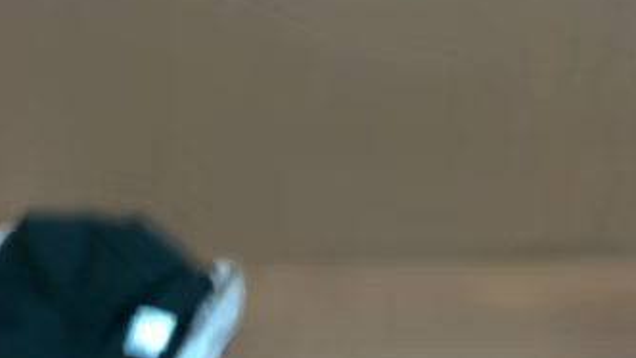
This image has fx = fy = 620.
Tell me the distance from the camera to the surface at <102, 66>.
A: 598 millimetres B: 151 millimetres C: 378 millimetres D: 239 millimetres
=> A
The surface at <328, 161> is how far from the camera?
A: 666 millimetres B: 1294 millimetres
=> A
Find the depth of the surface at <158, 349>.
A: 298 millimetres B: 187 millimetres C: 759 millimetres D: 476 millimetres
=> D
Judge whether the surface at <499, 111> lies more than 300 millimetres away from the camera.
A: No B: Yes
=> B
